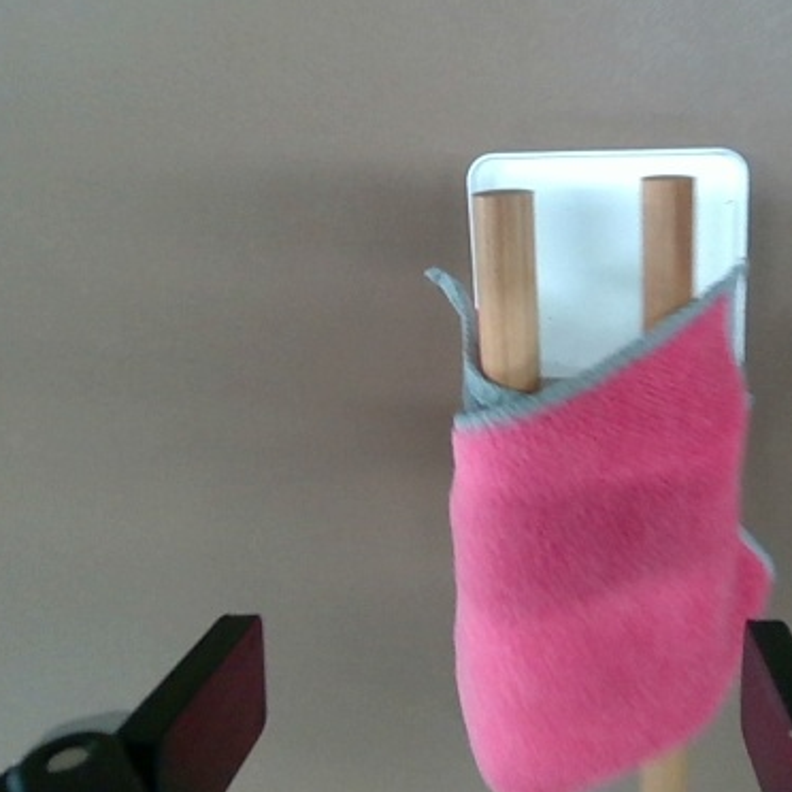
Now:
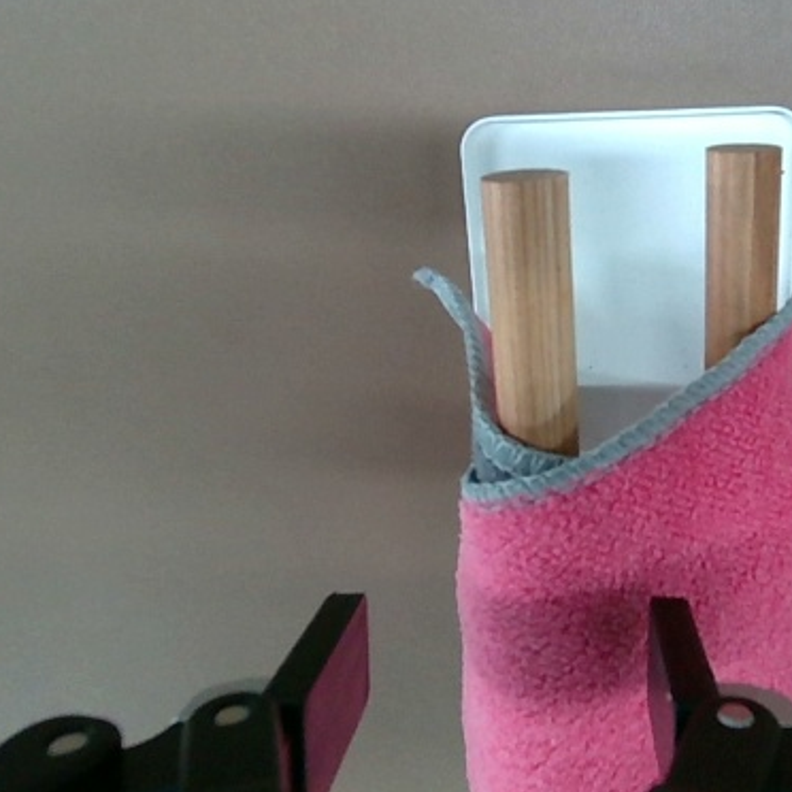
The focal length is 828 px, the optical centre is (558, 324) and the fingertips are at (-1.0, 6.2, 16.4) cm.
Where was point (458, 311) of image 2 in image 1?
[458, 299]
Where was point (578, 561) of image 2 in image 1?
[535, 470]
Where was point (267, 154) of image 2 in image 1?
[310, 183]
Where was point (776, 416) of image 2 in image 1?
[691, 377]
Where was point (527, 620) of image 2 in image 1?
[498, 515]
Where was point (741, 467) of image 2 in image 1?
[662, 412]
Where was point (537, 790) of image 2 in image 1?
[506, 659]
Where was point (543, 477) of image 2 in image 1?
[511, 408]
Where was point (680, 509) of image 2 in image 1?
[613, 439]
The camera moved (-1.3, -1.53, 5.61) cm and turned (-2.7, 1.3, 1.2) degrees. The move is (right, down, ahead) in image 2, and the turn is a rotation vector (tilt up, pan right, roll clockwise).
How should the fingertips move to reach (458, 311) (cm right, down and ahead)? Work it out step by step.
In image 1: (458, 299)
Lens distortion: small
Corrected for the turn = (458, 299) rotated by (2.7, -1.3, -1.2) degrees = (438, 262)
Shift in y = 262 - 311 = -49 px
Pixels from centre = 262 - 324 = -62 px
Depth = (focal length * move down - pixels from centre * move ahead) / shift = (828 * (-1.53) - (-62) * 5.61) / (-49) = (-1266.84 - (-347.82)) / (-49) = -919.02 / (-49) = 18.8 cm
Right of the camera = (x - centre x) * depth / focal length = (458 - 558) * 18.8 / 828 = -2.3 cm
Down from the camera = (y - centre y) * depth / focal length = (311 - 324) * 18.8 / 828 = -0.3 cm
From the fingertips = (right, down, depth) - fingertips = (-2.3, -0.3, 18.8) - (-1.0, 6.2, 16.4) = (-1.3, -6.5, 2.4) cm
Between the fingers? no
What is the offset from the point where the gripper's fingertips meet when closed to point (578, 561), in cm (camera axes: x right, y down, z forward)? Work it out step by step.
In image 1: (535, 470)
Lens distortion: small
Corrected for the turn = (535, 470) rotated by (2.7, -1.3, -1.2) degrees = (519, 431)
Shift in y = 431 - 561 = -130 px
Pixels from centre = 431 - 324 = 107 px
Depth = (focal length * move down - pixels from centre * move ahead) / shift = (828 * (-1.53) - 107 * 5.61) / (-130) = (-1266.84 - 600.27) / (-130) = -1867.11 / (-130) = 14.4 cm
Right of the camera = (x - centre x) * depth / focal length = (578 - 558) * 14.4 / 828 = 0.3 cm
Down from the camera = (y - centre y) * depth / focal length = (561 - 324) * 14.4 / 828 = 4.1 cm
From the fingertips = (right, down, depth) - fingertips = (0.3, 4.1, 14.4) - (-1.0, 6.2, 16.4) = (1.3, -2.1, -2.0) cm
Between the fingers? no
